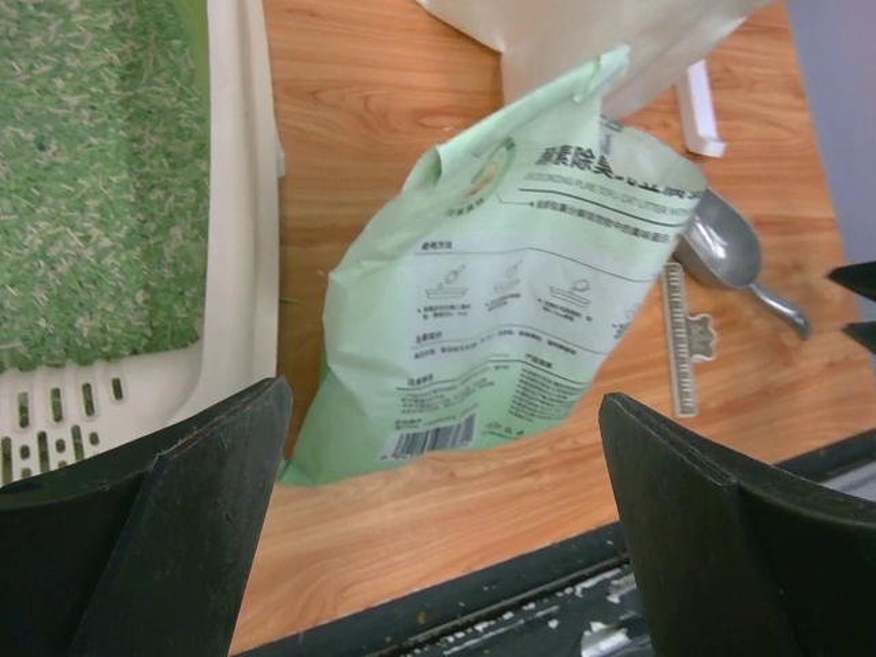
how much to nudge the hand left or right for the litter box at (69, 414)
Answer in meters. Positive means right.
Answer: -0.170
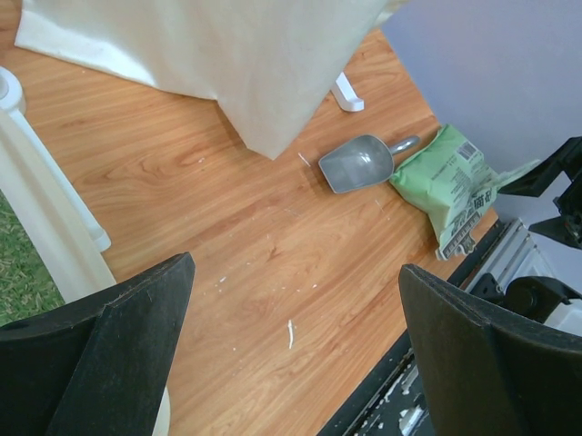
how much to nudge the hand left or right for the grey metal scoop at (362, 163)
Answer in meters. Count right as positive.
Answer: 0.094
